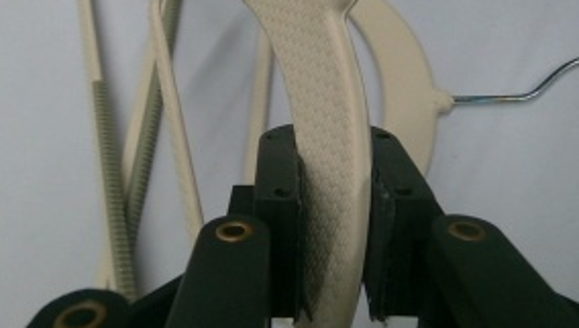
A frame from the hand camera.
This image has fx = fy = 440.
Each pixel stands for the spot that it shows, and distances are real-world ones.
The distance separating the point at (441, 263) and the point at (453, 35) is roughly 0.128 m.
The distance separating the point at (504, 267) and the point at (219, 225) is roughly 0.043 m.
The distance separating the point at (325, 129) and the point at (29, 92) is roughly 0.188 m.
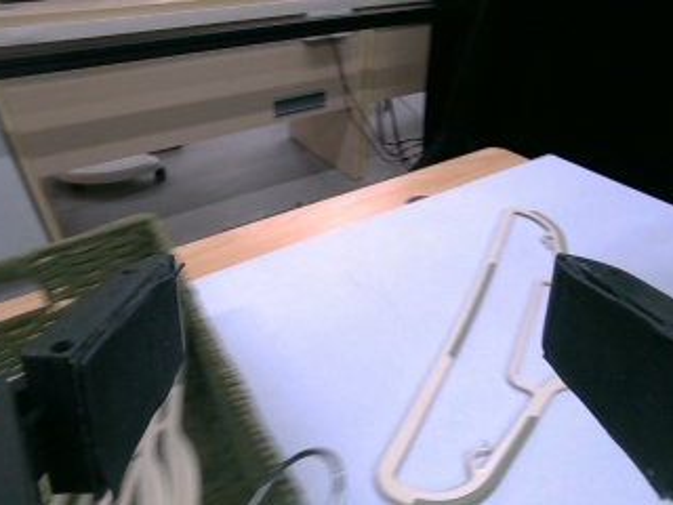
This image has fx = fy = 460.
The distance separating the point at (510, 335) and the point at (427, 169) is roughly 0.368 m.
The distance separating the point at (503, 264) and the point at (535, 301) is roughly 0.063 m.
The distance separating the point at (459, 99) and the point at (392, 310) is roughly 1.219 m.
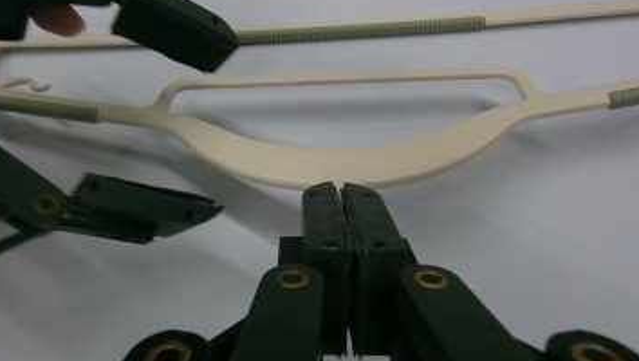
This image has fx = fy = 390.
The distance separating the point at (450, 92) and the point at (150, 226) is roughly 0.141 m.
The distance separating the point at (179, 253) and the point at (491, 161) is roughly 0.133 m.
The distance separating the point at (101, 291) and the point at (42, 190) is roughly 0.073 m.
